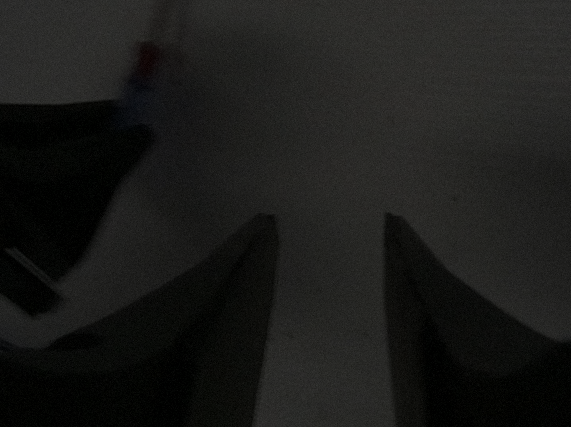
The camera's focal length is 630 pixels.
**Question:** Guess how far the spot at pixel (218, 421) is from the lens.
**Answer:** 0.098 m

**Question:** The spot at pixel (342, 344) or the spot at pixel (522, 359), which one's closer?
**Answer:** the spot at pixel (522, 359)

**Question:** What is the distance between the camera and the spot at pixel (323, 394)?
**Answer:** 0.363 m

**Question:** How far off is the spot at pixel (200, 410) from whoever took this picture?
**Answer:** 0.087 m

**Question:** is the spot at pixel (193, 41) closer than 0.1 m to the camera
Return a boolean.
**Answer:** false

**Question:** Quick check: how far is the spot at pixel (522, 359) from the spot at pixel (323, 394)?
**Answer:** 0.308 m

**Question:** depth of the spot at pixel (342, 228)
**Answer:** 0.301 m

